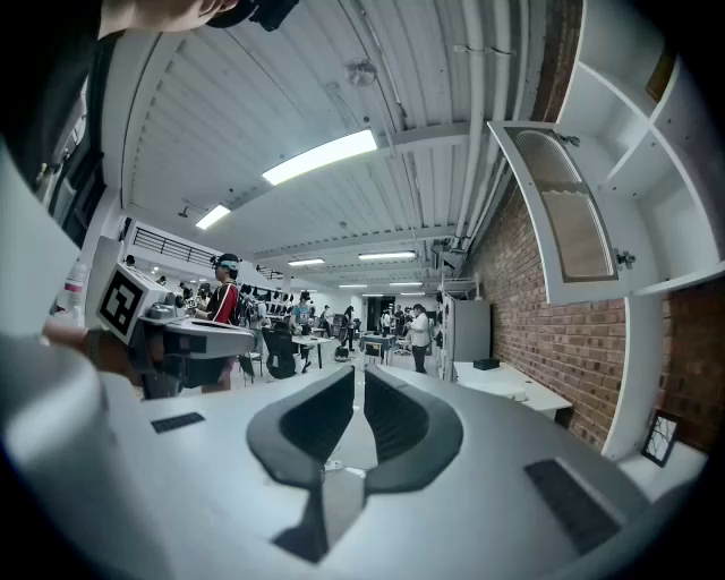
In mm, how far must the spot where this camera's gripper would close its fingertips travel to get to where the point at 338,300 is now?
4684

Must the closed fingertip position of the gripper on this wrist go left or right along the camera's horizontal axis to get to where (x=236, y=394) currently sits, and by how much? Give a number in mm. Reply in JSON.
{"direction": "left", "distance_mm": 45}

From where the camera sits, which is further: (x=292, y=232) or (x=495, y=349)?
(x=292, y=232)

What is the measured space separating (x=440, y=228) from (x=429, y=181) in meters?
1.187

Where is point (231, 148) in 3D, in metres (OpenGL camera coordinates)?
(-1.447, 1.523, -1.333)

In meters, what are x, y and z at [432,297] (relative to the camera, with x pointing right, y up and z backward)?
(1.890, -0.325, -4.380)

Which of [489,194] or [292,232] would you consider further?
[292,232]

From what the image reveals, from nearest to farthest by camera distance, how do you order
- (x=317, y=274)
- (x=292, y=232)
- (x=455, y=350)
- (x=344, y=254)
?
(x=455, y=350)
(x=292, y=232)
(x=344, y=254)
(x=317, y=274)

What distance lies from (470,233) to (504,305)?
3.809 feet

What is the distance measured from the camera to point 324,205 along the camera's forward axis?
8.464 ft

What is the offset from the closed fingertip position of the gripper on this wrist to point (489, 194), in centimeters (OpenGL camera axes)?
(136.2, 101.2, -132.9)

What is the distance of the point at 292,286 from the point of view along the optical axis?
461.0cm

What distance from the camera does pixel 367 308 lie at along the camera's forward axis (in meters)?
4.698

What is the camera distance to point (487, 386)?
986 mm

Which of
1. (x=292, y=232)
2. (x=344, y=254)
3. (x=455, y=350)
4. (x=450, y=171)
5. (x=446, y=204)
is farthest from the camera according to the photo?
(x=344, y=254)

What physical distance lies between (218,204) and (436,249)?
12.912ft

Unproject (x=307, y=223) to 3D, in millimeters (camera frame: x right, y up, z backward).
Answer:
(-1042, 1193, -3142)

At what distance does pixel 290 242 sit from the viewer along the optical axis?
4085 mm

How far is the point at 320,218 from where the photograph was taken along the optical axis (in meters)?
2.940

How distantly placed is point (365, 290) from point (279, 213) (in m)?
2.873

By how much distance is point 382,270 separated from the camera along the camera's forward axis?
4196 millimetres

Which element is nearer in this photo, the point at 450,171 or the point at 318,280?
the point at 450,171

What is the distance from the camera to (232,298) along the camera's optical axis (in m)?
1.437

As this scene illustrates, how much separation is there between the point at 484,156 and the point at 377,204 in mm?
1574

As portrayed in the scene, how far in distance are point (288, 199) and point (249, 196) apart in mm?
590

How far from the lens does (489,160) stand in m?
1.048

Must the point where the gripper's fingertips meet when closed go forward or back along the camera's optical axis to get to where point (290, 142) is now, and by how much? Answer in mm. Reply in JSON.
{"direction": "forward", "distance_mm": 1278}
